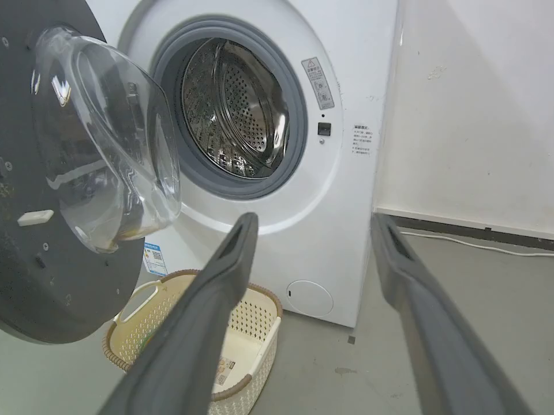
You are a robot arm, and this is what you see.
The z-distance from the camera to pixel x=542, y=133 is 73.2 centimetres.
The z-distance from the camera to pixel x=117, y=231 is 36.4 centimetres.
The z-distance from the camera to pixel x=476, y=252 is 88.7 centimetres.
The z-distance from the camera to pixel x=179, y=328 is 6.9 centimetres.
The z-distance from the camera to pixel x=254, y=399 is 52.2 centimetres.
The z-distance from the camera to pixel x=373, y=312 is 71.4 centimetres.
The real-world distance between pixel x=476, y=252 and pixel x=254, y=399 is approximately 83.0 centimetres.
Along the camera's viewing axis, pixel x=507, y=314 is 66.4 centimetres out.
